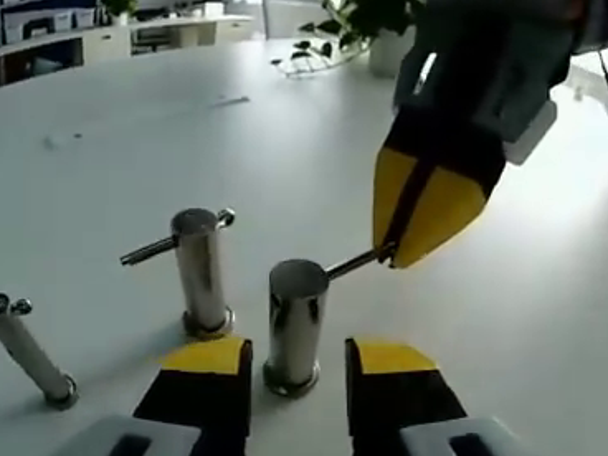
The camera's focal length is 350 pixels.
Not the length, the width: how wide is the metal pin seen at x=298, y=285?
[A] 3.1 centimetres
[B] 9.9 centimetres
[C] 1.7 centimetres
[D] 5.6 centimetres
C
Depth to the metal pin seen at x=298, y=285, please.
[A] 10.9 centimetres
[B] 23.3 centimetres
A
